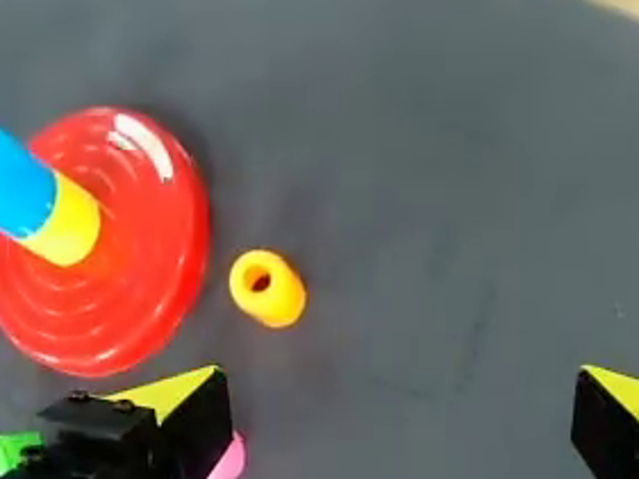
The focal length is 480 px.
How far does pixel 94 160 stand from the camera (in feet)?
0.930

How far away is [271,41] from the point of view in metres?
0.322

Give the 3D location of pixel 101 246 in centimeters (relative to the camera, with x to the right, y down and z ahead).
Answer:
(-13.0, 0.6, 26.5)

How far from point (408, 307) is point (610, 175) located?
156mm

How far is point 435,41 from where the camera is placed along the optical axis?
307 millimetres

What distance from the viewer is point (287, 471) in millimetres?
238

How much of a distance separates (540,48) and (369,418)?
271 mm

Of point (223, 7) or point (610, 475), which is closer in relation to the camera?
point (610, 475)

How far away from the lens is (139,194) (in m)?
0.272

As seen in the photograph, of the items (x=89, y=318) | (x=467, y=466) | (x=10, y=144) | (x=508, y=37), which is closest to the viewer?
(x=10, y=144)

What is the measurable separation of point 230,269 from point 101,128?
130 mm

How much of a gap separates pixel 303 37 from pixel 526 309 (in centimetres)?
23.4

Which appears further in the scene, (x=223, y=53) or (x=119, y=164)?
(x=223, y=53)

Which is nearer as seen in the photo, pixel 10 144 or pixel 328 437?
pixel 10 144

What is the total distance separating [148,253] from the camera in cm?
26.1

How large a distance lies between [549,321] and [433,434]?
90mm

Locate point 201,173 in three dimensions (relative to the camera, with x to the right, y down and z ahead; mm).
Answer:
(-75, -40, 296)

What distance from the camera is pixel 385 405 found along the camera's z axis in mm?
242

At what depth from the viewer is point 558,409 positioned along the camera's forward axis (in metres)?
0.227

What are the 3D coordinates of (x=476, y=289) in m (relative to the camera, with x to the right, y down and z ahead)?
(0.086, 0.028, 0.256)

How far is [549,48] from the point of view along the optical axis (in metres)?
0.296

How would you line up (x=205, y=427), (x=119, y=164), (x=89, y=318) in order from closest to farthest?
(x=205, y=427) → (x=89, y=318) → (x=119, y=164)

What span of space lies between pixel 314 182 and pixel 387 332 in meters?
0.098
